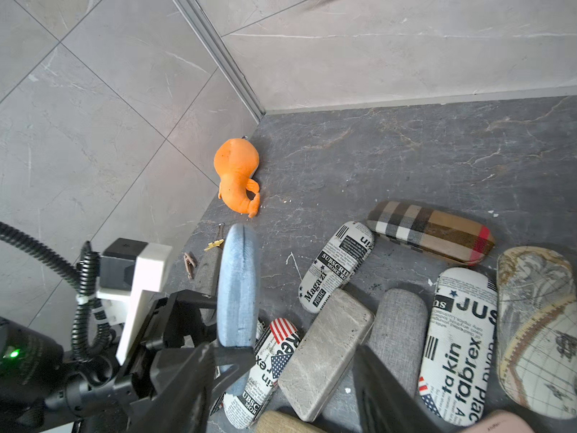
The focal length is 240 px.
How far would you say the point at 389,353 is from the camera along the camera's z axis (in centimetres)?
29.7

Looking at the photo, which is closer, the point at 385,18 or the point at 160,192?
the point at 385,18

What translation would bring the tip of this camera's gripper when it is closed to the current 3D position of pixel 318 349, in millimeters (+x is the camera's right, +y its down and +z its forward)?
(43, 125, 248)

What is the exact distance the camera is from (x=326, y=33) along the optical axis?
51.9 centimetres

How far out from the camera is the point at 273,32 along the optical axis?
586 millimetres

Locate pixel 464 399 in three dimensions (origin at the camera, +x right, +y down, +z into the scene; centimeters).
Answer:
(18.1, 17.5, 25.0)

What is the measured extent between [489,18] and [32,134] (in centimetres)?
82.6

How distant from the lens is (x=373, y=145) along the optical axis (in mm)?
512

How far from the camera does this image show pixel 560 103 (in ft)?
1.211

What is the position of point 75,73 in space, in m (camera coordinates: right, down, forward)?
(-0.446, -0.279, 0.503)

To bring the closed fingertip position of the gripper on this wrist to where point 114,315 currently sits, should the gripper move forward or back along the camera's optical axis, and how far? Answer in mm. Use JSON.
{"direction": "forward", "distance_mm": 88}

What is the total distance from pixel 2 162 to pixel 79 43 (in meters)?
0.267

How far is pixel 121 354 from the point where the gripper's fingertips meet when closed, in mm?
176

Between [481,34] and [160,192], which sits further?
[160,192]

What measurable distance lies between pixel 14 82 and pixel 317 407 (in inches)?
28.66

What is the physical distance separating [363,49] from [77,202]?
70.1cm

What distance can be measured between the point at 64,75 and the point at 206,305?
0.566m

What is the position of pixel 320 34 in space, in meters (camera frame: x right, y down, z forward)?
(0.069, -0.369, 0.528)

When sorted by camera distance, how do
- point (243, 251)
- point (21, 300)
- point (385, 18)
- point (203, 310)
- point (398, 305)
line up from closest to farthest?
point (243, 251) → point (203, 310) → point (398, 305) → point (385, 18) → point (21, 300)

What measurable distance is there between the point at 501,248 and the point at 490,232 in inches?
0.96

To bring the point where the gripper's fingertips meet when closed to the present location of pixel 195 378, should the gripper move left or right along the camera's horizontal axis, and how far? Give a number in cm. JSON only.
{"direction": "left", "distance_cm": 2.8}

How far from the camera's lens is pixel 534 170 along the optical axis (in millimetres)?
345

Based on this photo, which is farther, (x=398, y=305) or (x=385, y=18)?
(x=385, y=18)

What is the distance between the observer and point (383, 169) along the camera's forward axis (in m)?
0.472

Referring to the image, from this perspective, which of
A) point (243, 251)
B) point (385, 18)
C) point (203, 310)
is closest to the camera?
point (243, 251)

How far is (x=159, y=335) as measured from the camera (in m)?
0.215

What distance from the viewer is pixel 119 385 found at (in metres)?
0.182
